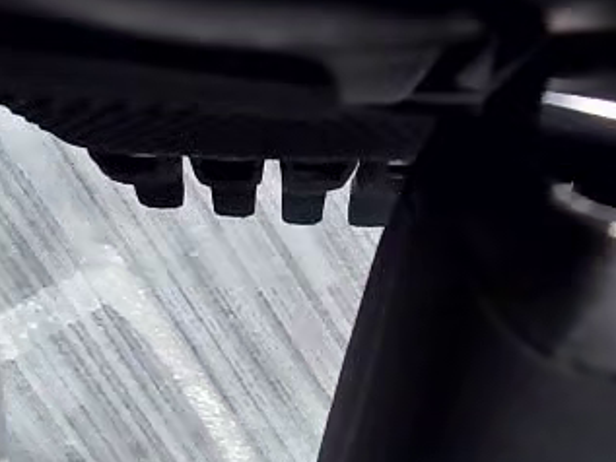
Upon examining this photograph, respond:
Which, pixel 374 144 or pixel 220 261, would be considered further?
pixel 220 261

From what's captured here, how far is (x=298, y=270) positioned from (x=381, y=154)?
53.9cm

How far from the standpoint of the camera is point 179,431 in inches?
20.79

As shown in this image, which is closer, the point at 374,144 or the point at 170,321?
the point at 374,144

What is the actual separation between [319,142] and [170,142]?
0.017 metres

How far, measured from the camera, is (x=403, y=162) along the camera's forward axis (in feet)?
0.229

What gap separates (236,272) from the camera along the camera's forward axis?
57.5 centimetres

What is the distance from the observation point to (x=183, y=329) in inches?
21.46

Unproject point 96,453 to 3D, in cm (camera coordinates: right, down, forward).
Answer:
(-19.2, 20.1, 49.7)

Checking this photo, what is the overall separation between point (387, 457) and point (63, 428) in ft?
1.697

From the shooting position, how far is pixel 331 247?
621 millimetres

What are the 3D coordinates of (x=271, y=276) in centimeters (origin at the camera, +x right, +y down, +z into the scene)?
(-3.9, 4.7, 58.8)

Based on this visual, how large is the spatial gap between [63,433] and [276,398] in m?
0.204

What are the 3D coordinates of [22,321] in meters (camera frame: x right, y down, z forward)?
(-0.251, 0.079, 0.489)

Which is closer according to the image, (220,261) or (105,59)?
(105,59)

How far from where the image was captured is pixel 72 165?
0.528 meters

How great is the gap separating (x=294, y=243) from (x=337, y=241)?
0.051 m

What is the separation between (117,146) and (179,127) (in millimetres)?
14

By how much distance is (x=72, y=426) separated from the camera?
1.619 feet

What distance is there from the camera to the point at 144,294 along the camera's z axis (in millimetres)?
536

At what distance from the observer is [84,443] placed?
495mm
